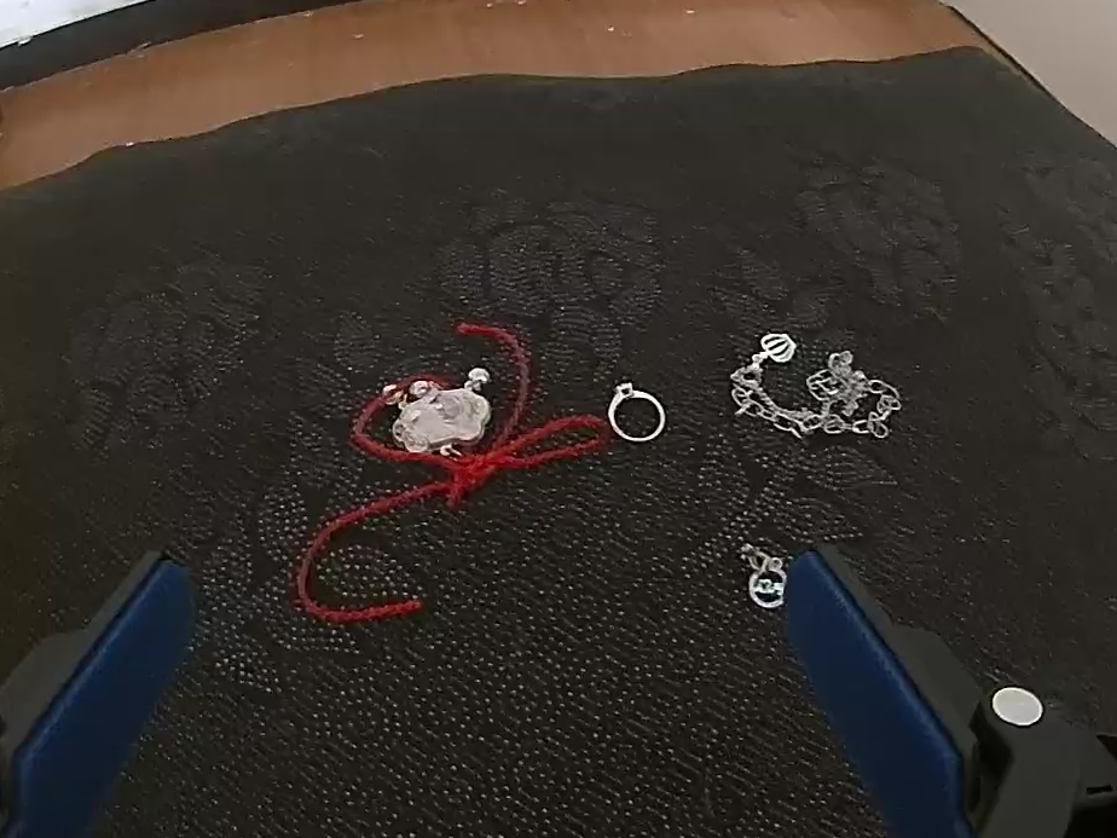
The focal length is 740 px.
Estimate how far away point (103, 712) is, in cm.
7.7
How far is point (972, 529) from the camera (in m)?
0.213
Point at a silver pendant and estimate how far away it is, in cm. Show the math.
Pixel: (440, 420)
Opposite edges: (393, 424), (490, 405)
Size in pixels = √((490 - 393)² + (424 - 405)²) = 99 px
Actual size ≈ 3.3 cm
Distance from the camera = focal length × actual size / size in pixels = 740 × 3.3 / 99 = 24.7 cm
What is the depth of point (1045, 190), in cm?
32.3
